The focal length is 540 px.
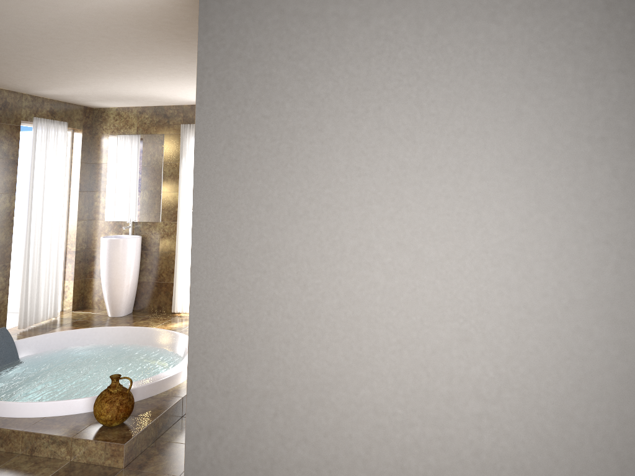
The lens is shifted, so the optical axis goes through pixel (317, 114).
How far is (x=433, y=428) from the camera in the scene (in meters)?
2.01

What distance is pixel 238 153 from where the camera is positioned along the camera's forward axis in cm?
233

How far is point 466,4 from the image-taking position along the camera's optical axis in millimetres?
2178

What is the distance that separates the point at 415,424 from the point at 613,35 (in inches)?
65.2

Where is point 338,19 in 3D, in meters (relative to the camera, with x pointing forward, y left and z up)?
(2.30, -0.09, 0.41)

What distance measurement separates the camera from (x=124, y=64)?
437 cm

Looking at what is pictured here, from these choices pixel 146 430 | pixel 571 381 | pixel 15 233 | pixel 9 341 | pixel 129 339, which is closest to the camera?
pixel 571 381

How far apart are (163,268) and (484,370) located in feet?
17.0

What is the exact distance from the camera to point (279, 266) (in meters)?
2.23

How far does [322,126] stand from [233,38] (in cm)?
58

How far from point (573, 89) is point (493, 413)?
1242mm

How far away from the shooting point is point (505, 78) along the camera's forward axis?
211 cm

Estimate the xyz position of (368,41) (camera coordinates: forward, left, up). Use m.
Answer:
(2.25, -0.22, 0.31)

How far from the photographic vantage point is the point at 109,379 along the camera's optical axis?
403cm

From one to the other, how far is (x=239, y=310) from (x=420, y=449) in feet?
2.85

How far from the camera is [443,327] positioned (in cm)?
205

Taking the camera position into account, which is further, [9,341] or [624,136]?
[9,341]

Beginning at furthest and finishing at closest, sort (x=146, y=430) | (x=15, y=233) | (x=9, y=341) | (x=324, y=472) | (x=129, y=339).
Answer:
1. (x=15, y=233)
2. (x=129, y=339)
3. (x=9, y=341)
4. (x=146, y=430)
5. (x=324, y=472)

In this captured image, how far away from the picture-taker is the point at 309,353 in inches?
84.7

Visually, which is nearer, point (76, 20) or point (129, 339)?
point (76, 20)

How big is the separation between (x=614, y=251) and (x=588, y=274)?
0.40 ft

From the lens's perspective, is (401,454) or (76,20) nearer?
(401,454)

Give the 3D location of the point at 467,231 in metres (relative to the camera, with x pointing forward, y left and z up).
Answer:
(2.07, -0.58, -0.45)
